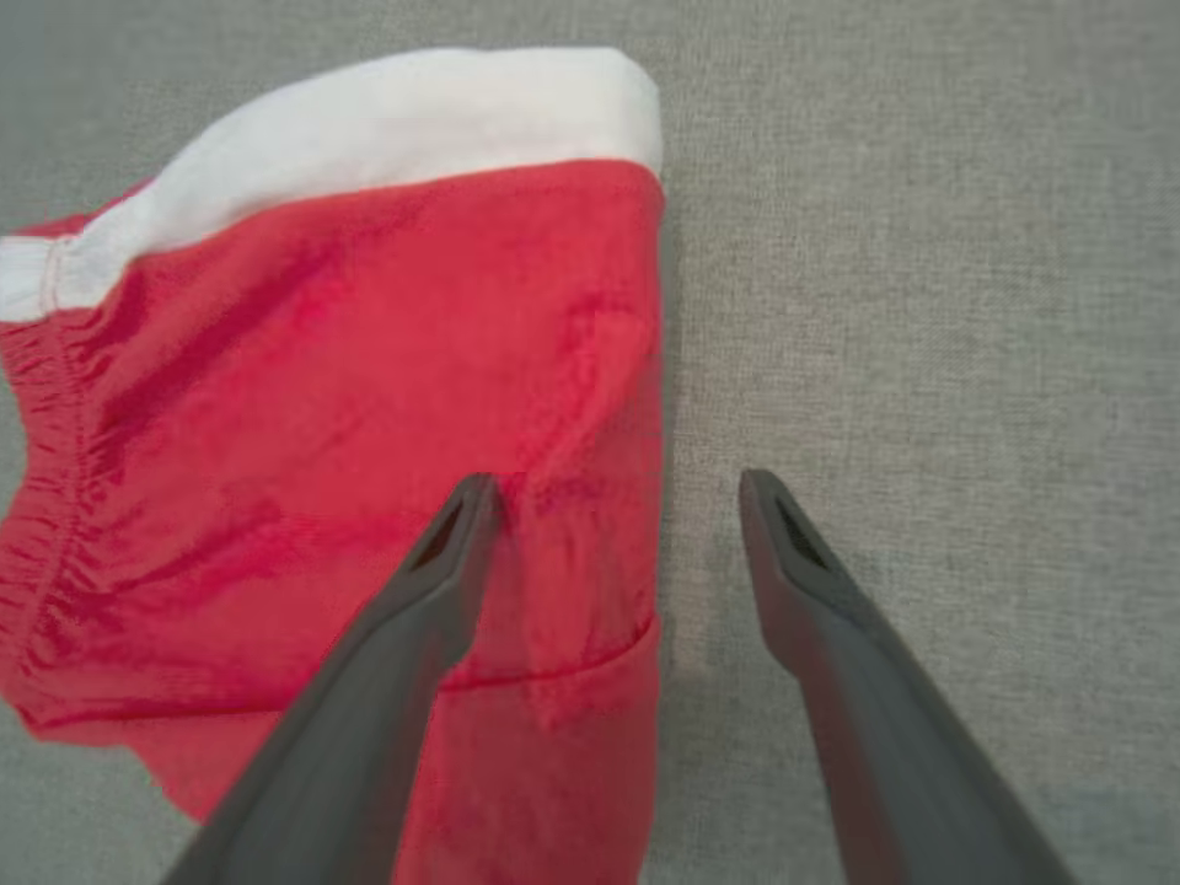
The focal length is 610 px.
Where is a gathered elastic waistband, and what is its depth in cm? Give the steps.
Location: (36, 491)
Edges: (11, 695), (46, 320)
Apparent size = √((46 - 11)² + (695 - 320)²) = 377 px
True size ≈ 8.4 cm
Depth = focal length × true size / apparent size = 610 × 8.4 / 377 = 13.6 cm
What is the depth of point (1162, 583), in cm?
12.3
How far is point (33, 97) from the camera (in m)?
0.23
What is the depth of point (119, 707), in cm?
12.9
